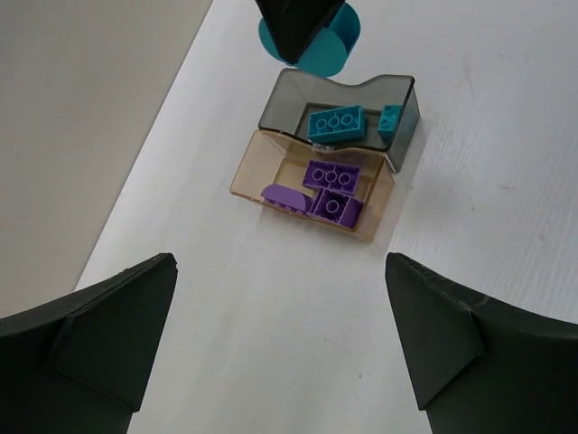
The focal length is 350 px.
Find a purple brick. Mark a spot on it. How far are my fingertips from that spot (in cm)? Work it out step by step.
Where the fingertips would meet: pixel (277, 260), depth ≈ 14.9 cm
Purple brick: pixel (336, 176), depth ≈ 38.5 cm
Forward = object depth − fingertip depth = 38.5 − 14.9 = 23.6 cm
Right of the fingertips ≈ 5.5 cm
Down from the fingertips ≈ -6.5 cm
Distance = √(forward² + right² + down²) = √(23.6² + 5.5² + (-6.5)²) = 25.1 cm
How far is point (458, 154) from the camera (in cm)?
35.8
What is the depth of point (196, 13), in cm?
61.1
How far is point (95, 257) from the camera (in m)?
0.578
